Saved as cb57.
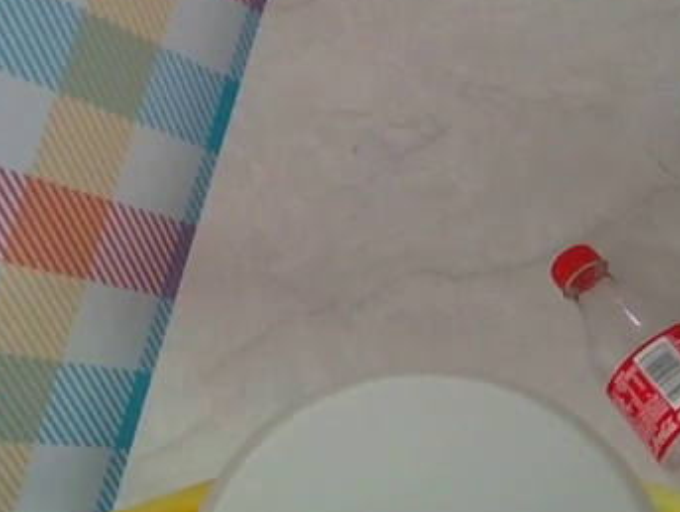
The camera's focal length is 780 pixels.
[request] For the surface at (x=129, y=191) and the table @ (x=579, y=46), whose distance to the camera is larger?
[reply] The surface at (x=129, y=191)
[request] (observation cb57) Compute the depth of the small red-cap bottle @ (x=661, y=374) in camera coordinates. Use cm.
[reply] About 37.3 centimeters
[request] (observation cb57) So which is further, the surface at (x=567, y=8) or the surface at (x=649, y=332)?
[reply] The surface at (x=567, y=8)
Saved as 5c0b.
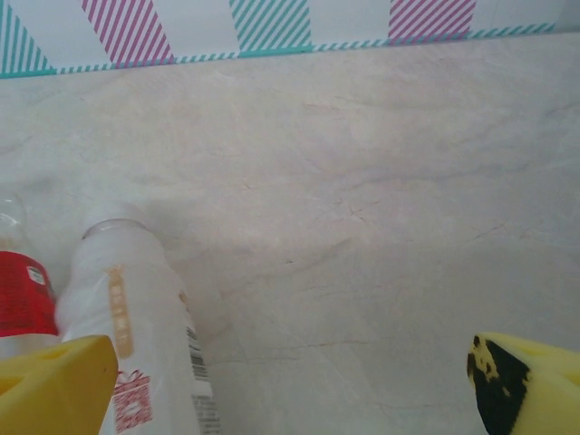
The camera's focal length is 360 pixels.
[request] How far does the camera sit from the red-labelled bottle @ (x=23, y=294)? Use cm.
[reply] About 19.5 centimeters
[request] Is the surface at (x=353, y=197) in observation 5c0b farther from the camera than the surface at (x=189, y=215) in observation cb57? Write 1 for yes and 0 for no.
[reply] 0
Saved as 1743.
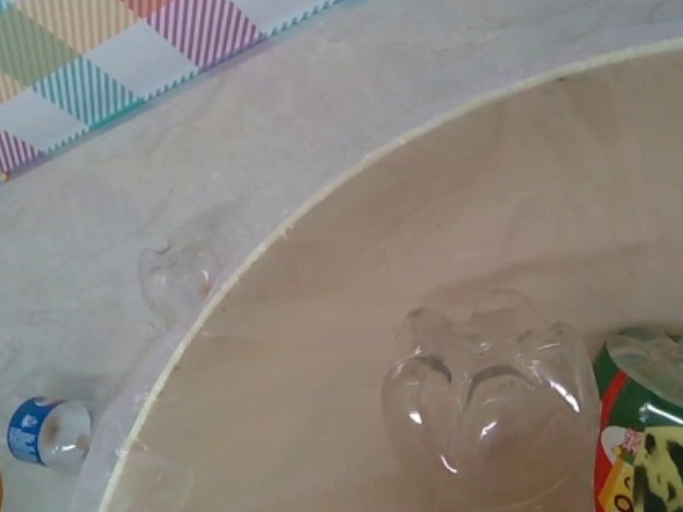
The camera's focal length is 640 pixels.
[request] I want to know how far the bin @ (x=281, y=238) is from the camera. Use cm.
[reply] About 16.9 centimeters
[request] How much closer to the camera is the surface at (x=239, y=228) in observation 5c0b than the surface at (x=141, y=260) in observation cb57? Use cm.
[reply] 61.1 centimeters
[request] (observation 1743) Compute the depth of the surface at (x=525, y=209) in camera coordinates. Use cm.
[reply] About 19.2 centimeters
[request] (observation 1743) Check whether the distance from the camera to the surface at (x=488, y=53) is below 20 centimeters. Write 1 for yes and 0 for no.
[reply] 0
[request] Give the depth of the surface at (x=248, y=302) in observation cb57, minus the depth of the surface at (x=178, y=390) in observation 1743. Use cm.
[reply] 57.2 centimeters
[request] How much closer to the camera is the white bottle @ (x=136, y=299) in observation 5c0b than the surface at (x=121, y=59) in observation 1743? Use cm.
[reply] 49.8 centimeters
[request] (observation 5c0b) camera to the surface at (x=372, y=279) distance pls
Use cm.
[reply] About 22.6 centimeters
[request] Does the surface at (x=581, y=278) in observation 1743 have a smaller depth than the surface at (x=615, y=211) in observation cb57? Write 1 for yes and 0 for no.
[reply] 1
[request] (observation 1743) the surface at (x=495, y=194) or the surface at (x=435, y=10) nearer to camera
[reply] The surface at (x=495, y=194)
